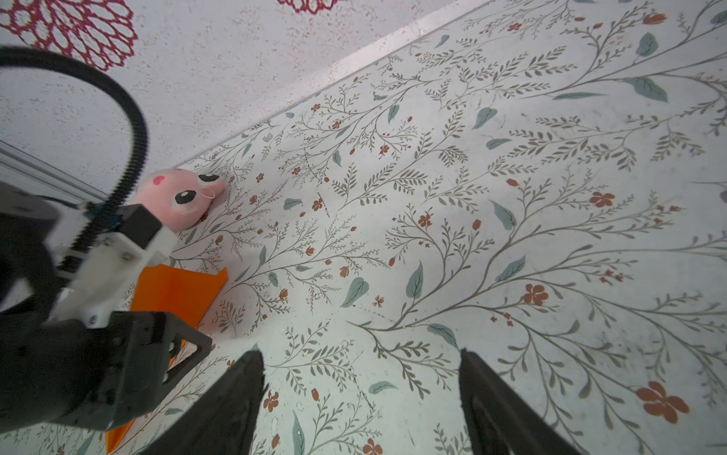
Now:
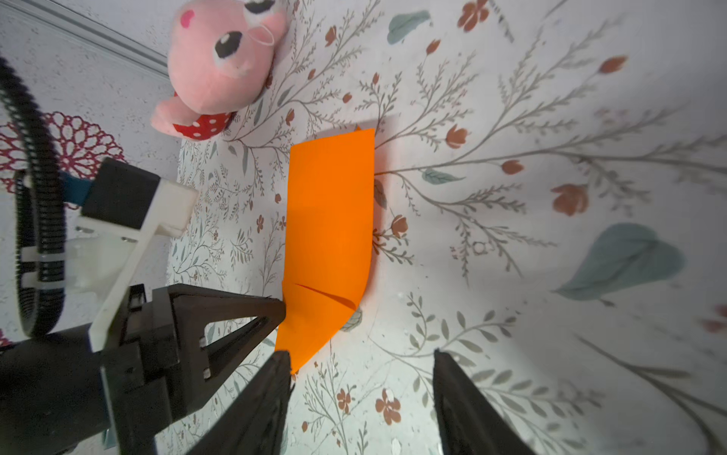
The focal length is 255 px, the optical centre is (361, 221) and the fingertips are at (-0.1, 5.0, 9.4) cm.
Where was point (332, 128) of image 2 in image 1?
[249, 247]
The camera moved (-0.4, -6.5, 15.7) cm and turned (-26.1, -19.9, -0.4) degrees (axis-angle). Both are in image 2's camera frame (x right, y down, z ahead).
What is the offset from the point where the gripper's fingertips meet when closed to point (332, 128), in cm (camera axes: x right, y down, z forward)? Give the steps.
Match in image 1: (249, 247)
Lens distortion: small
Without the rotation = (249, 247) rotated by (26.1, 19.9, 0.4) degrees = (342, 128)
Disparity in x = 342 − 332 = 10 px
Pixels from centre = 342 − 361 = -19 px
Depth = (focal length × move right − pixels from centre × move ahead) ÷ disparity = (255 × (-0.4) − (-19) × 15.7) ÷ 10 = (-102 − (-298.3)) ÷ 10 = 196.3 ÷ 10 = 19.6 cm
Right of the camera ≈ -2.3 cm
Down from the camera ≈ -6.7 cm
Offset = (right, down, depth) − fingertips = (-2.3, -6.7, 19.6) − (-0.1, 5.0, 9.4) = (-2.2, -11.7, 10.2) cm
Would the fingertips close on that exact spot? no
